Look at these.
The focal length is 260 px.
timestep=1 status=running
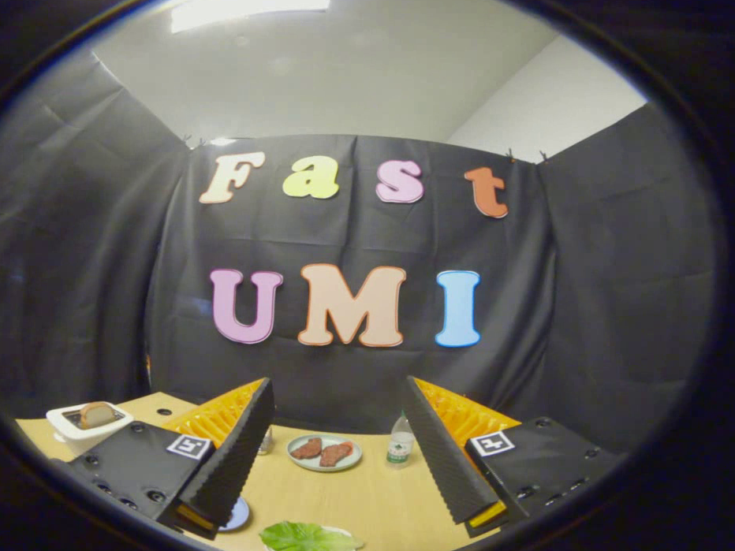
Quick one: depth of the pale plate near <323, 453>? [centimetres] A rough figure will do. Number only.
53

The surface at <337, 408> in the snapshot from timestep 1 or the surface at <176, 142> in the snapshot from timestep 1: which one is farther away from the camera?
surface at <176, 142> in the snapshot from timestep 1

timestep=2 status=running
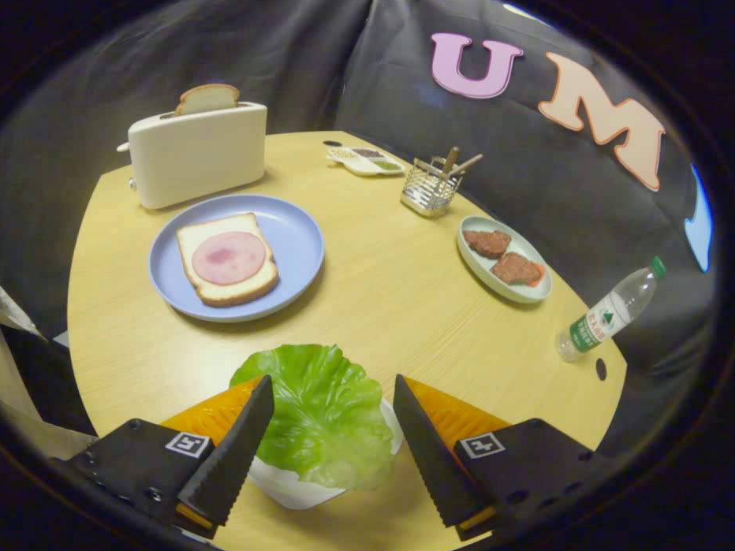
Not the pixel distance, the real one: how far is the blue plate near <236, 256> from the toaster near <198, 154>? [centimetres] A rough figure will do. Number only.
20

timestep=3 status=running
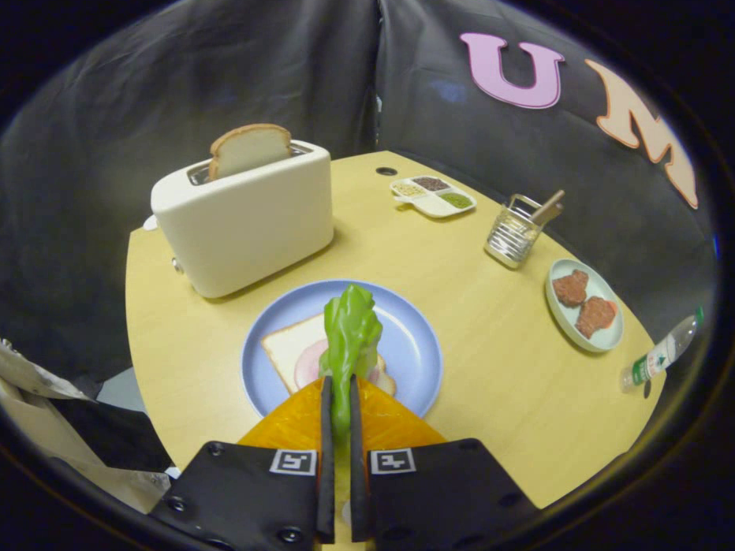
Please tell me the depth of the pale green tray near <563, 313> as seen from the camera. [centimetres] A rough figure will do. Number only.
29

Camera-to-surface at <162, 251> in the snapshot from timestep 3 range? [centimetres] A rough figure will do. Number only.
37

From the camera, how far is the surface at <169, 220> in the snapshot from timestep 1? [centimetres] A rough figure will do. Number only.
94

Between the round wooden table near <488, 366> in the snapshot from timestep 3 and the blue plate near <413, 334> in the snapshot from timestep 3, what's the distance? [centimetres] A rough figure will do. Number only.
11

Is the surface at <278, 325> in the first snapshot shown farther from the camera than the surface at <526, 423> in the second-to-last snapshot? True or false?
True

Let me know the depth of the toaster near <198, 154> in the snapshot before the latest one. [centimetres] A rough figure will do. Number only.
27

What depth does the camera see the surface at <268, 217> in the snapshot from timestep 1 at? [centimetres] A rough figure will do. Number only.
92

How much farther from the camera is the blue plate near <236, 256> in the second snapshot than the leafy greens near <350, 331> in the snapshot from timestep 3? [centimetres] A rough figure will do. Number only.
11

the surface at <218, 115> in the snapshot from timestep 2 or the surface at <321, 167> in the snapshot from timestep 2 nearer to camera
surface at <218, 115> in the snapshot from timestep 2

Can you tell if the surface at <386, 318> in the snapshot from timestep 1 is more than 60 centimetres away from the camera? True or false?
True

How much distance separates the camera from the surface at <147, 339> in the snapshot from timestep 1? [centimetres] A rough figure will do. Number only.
78

